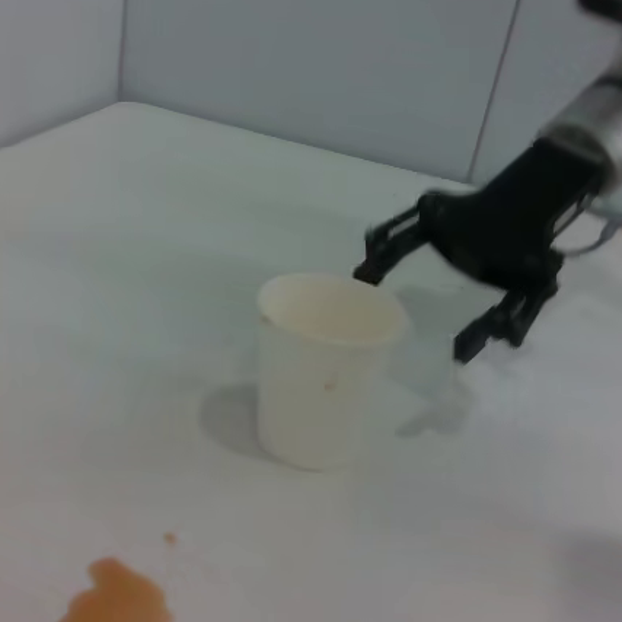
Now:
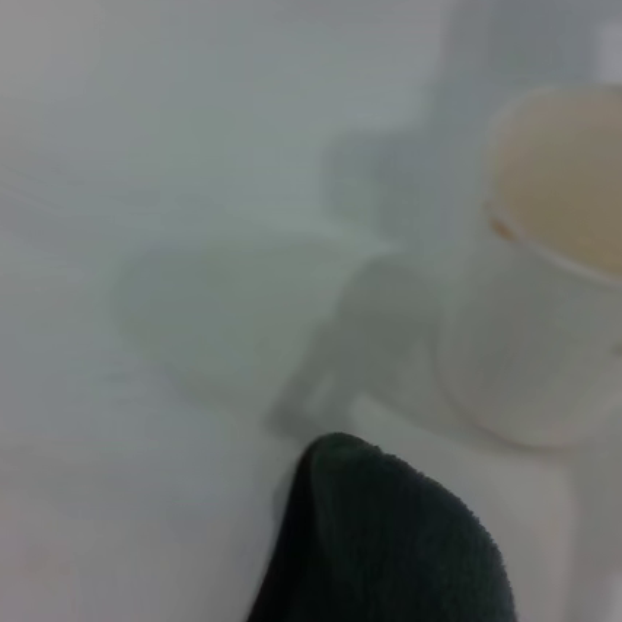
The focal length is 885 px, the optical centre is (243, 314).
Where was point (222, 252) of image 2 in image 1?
[141, 377]
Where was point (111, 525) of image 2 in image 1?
[63, 483]
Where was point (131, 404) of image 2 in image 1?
[80, 436]
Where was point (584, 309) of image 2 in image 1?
[308, 357]
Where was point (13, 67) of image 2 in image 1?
[28, 288]
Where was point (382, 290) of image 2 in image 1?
[233, 401]
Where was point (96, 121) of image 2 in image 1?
[75, 315]
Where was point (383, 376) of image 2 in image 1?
[228, 437]
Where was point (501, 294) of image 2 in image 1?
[275, 359]
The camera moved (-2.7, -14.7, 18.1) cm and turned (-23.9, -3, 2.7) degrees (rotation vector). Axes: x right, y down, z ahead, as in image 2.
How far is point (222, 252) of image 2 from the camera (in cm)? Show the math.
In image 1: (141, 377)
Lens distortion: small
Corrected for the turn = (141, 377) rotated by (23.9, 3, -2.7) degrees = (178, 0)
Parallax in y = 0 - 252 = -252 px
Pixels from centre = 0 - 314 = -314 px
Depth = (focal length * move down - pixels from centre * move ahead) / parallax = (885 * (-14.7) - (-314) * 18.1) / (-252) = (-13009.5 - (-5683.4)) / (-252) = -7326.1 / (-252) = 29.1 cm
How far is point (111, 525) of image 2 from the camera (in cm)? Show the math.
In image 1: (63, 483)
Lens distortion: small
Corrected for the turn = (63, 483) rotated by (23.9, 3, -2.7) degrees = (110, 116)
Parallax in y = 116 - 525 = -409 px
Pixels from centre = 116 - 314 = -198 px
Depth = (focal length * move down - pixels from centre * move ahead) / parallax = (885 * (-14.7) - (-198) * 18.1) / (-409) = (-13009.5 - (-3583.8)) / (-409) = -9425.7 / (-409) = 23.0 cm
